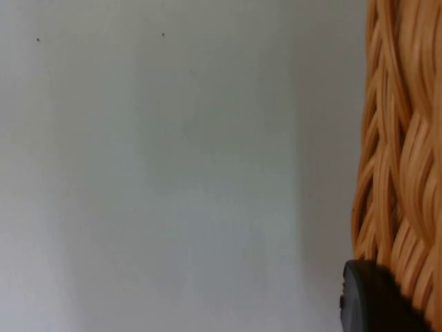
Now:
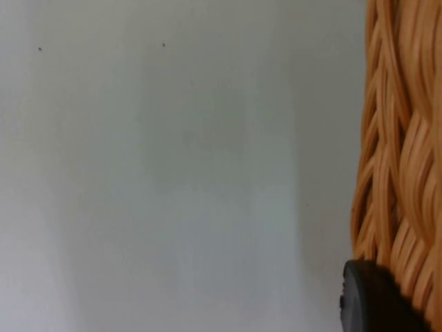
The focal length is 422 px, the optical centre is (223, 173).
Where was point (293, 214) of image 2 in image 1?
[295, 204]
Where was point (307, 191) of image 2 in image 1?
[310, 182]
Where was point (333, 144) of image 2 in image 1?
[336, 134]
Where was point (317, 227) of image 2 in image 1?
[320, 217]
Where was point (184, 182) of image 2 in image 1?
[186, 173]
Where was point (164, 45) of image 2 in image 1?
[163, 35]
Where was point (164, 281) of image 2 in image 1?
[166, 273]
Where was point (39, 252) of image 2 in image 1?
[41, 245]
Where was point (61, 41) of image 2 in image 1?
[60, 32]
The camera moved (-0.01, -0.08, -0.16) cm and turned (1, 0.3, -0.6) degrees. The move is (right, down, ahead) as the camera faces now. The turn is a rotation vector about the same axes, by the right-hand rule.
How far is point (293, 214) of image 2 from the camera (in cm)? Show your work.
Match in image 1: (295, 204)
Lens distortion: small
With the camera's turn undone = (295, 204) rotated by (-1, -0.3, 0.6) degrees = (292, 212)
Parallax in y = 212 − 214 = -2 px, too small to triangulate
Depth by eye ≈ 24.4 cm
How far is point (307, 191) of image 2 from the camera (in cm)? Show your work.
Match in image 1: (310, 182)
Lens distortion: small
With the camera's turn undone = (310, 182) rotated by (-1, -0.3, 0.6) degrees = (308, 190)
Parallax in x = 308 − 307 = 1 px, too small to triangulate
Depth by eye ≈ 24.6 cm
